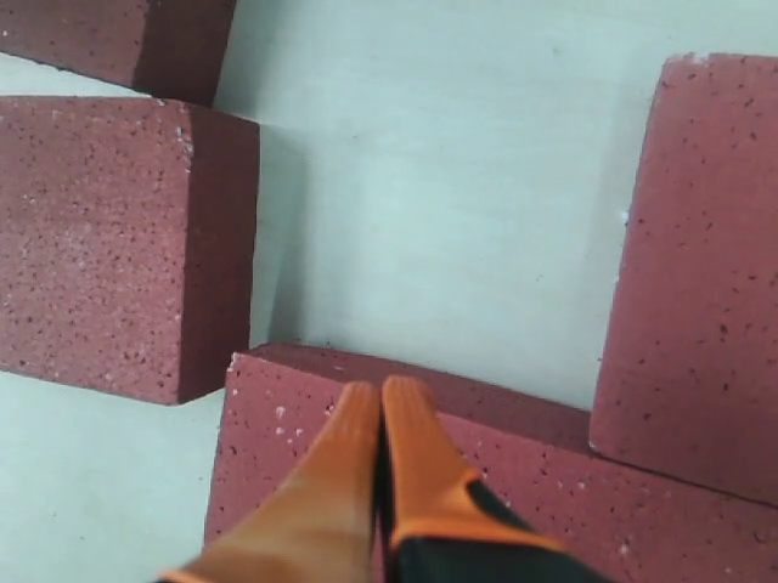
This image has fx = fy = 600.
(1) What's the along-axis gap between the gripper tips and the brick at (128, 194)? I need it in cm.
Solution: The brick at (128, 194): 12.9cm.
(2) Left/right offset of the brick at (128, 194) with respect to the end effector? I need it in cm.
Solution: Estimate: 9.9cm left.
